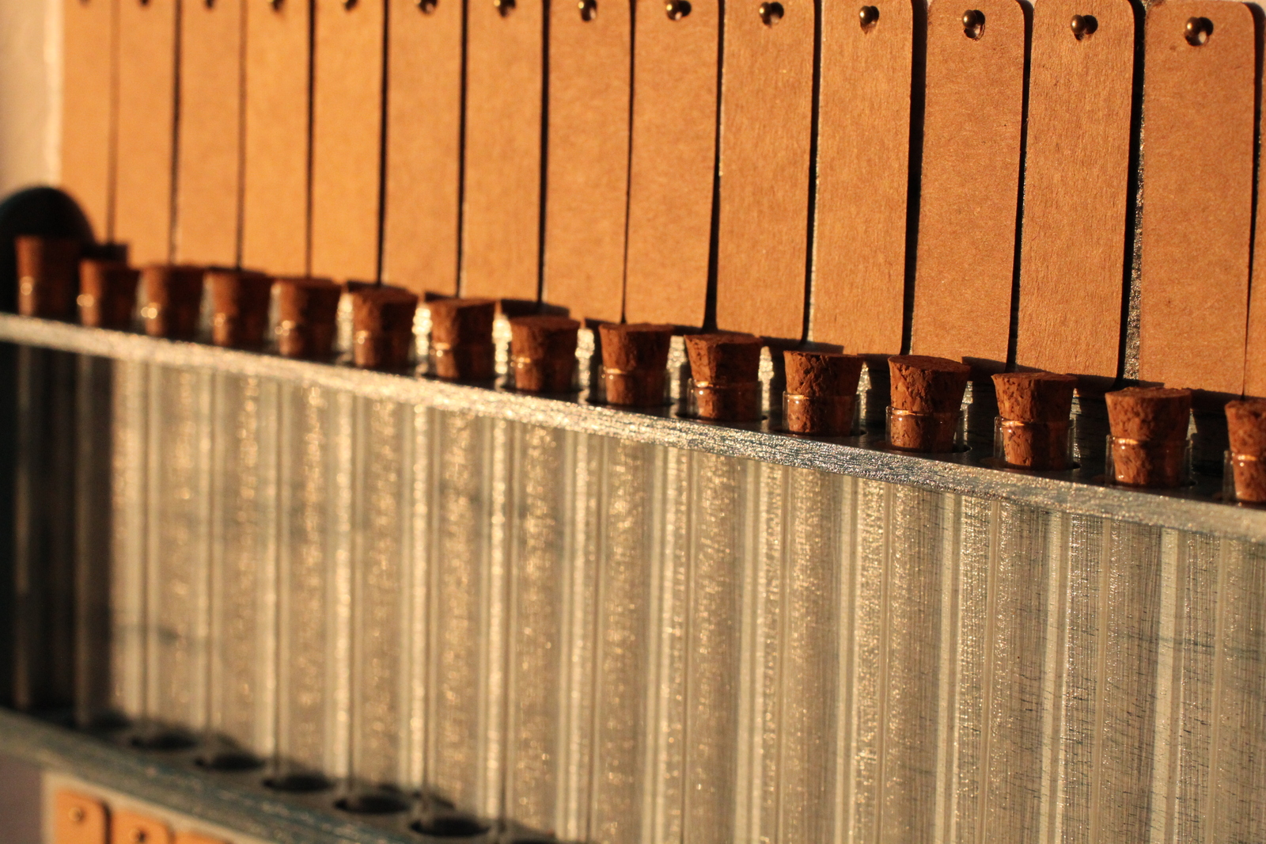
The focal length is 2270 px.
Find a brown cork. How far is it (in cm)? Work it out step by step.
Location: (1149, 435)
Edges: (1147, 485), (1150, 386)
Span in the image = √((1150 - 1147)² + (485 - 386)²) = 99 px
Physical span ≈ 2.0 cm
Depth = focal length × physical span / span in the image = 2270 × 2.0 / 99 = 45.9 cm
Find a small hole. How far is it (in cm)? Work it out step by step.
Location: (449, 825)
Edges: (413, 825), (487, 826)
Span in the image = √((487 - 413)² + (826 - 825)²) = 74 px
Physical span ≈ 1.9 cm
Depth = focal length × physical span / span in the image = 2270 × 1.9 / 74 = 58.3 cm
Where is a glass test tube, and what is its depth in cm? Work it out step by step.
Location: (465, 620)
Edges: (461, 829), (468, 415)
Span in the image = √((468 - 461)² + (829 - 415)²) = 414 px
Physical span ≈ 10.5 cm
Depth = focal length × physical span / span in the image = 2270 × 10.5 / 414 = 57.6 cm
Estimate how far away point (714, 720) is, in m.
0.538
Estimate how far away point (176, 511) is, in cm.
63.0
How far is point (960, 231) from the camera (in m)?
0.505
